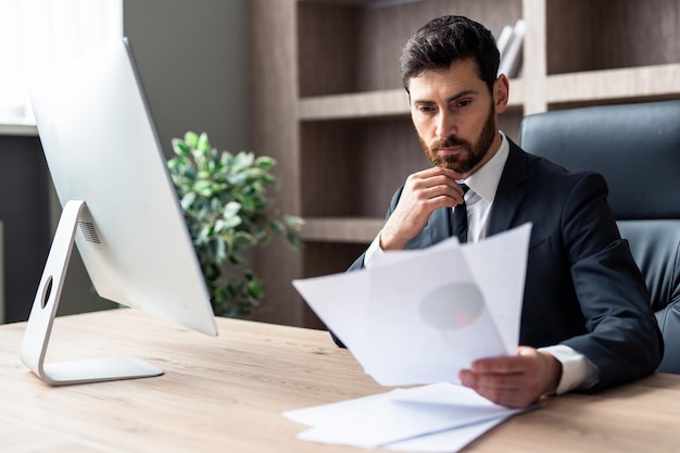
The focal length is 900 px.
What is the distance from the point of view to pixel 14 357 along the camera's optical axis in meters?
1.56

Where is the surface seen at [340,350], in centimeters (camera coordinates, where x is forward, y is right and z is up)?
(153, 0, -21)

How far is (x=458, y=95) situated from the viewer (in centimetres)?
156

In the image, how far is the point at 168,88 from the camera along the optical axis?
379cm

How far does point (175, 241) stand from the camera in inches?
46.3

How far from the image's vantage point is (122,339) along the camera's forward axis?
1.69 metres

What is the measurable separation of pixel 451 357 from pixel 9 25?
2.79 meters

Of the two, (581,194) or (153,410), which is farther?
(581,194)

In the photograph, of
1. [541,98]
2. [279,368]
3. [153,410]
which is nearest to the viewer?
[153,410]

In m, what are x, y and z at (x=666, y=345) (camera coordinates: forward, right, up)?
(1.69, 0.61, -0.22)

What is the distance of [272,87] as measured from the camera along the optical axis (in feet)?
13.1

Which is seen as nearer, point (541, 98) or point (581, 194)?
point (581, 194)

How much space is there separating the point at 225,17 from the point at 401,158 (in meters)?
0.99

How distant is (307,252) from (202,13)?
1130 mm

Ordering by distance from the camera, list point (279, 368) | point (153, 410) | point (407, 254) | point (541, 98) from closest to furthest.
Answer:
point (407, 254) < point (153, 410) < point (279, 368) < point (541, 98)

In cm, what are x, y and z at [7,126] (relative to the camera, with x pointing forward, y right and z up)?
(327, -121, 36)

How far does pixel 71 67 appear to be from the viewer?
1.38 meters

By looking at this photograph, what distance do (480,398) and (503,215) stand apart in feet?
1.67

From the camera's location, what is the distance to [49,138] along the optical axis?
1.50 m

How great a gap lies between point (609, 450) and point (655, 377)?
15.7 inches

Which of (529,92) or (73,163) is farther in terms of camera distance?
(529,92)

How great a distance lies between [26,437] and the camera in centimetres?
106

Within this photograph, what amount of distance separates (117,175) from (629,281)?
30.6 inches
